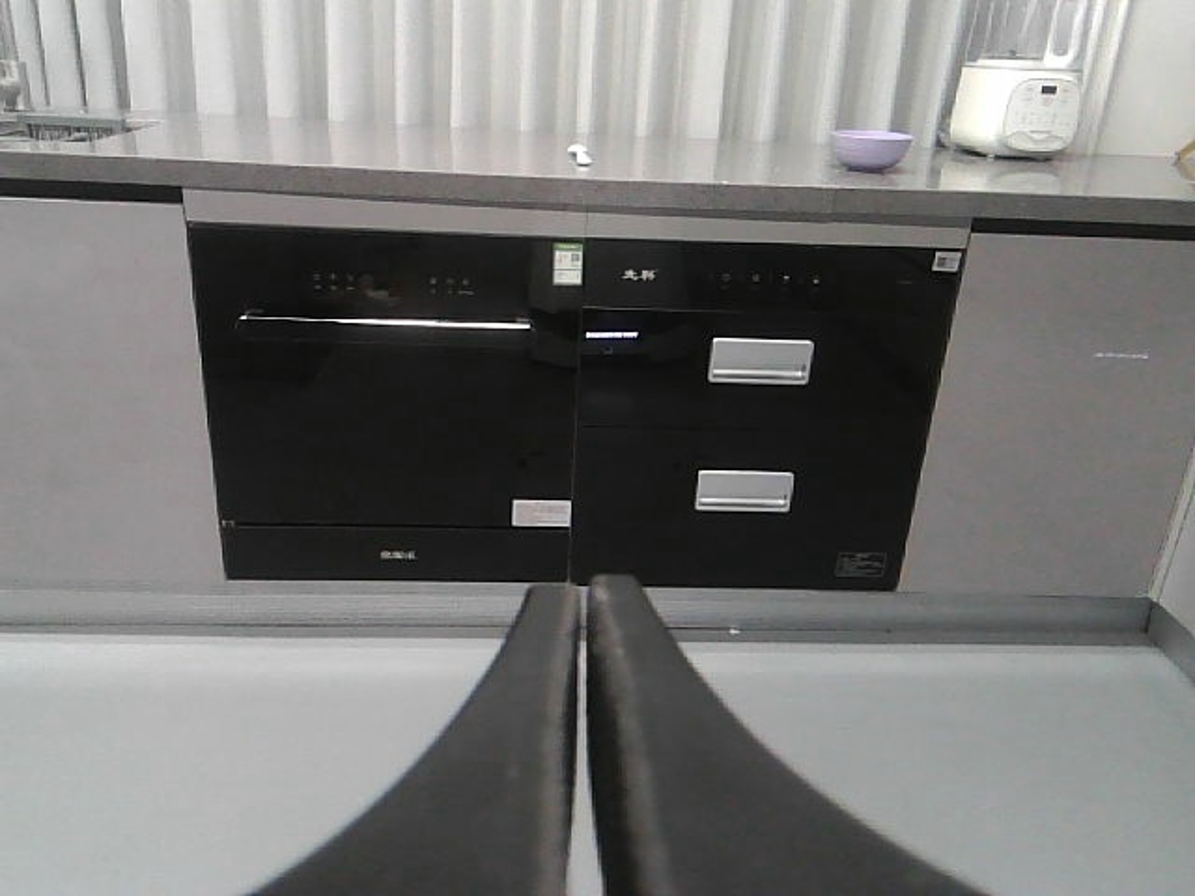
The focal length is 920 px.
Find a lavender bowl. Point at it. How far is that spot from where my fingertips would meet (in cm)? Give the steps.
Where the fingertips would meet: pixel (577, 638), depth ≈ 12.0 cm
Lavender bowl: pixel (865, 150), depth ≈ 147.4 cm
Forward = object depth - fingertip depth = 147.4 - 12.0 = 135.4 cm
Right of the fingertips ≈ 45.9 cm
Down from the fingertips ≈ -43.9 cm
Distance = √(forward² + right² + down²) = √(135.4² + 45.9² + (-43.9)²) = 149.6 cm
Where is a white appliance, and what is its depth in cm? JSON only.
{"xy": [1018, 94], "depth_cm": 170.8}
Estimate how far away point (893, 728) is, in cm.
146.2
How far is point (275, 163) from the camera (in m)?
1.313
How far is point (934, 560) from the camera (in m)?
1.623
